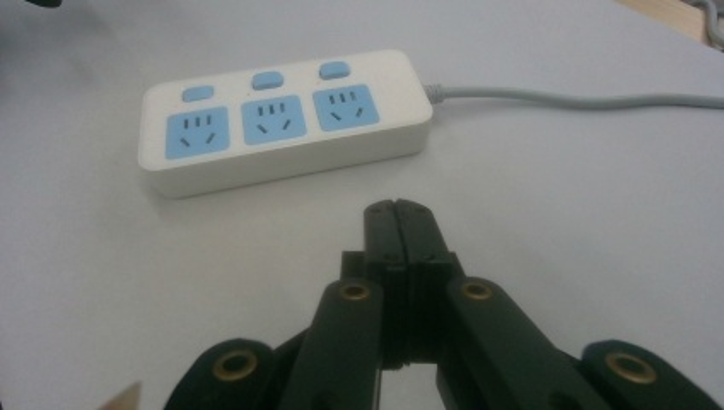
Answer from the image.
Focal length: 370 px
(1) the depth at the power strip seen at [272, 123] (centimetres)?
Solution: 21.0
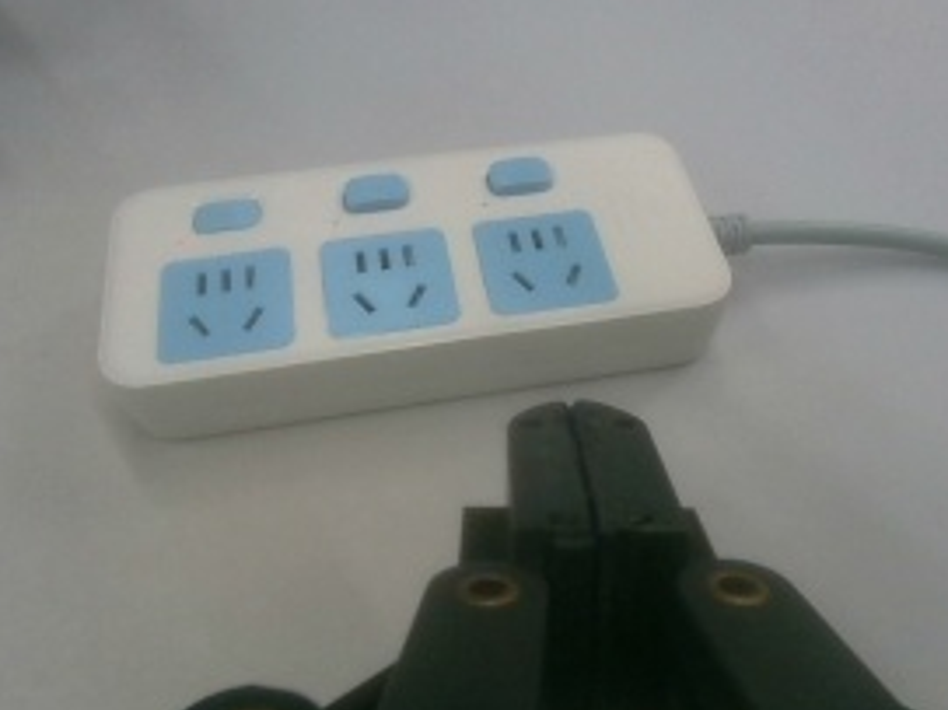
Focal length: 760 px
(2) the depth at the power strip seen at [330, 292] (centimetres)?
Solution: 19.9
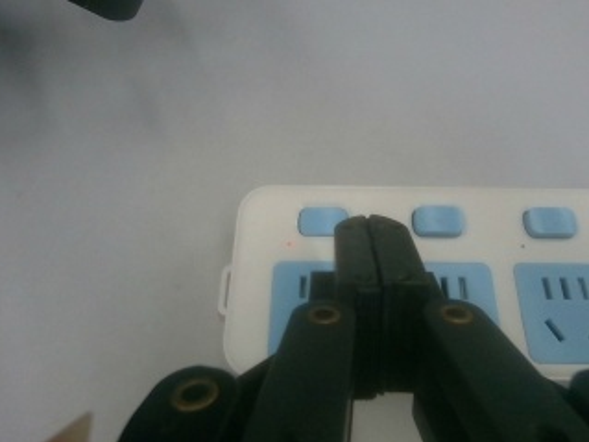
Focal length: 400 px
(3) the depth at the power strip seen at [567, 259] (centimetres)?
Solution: 14.3
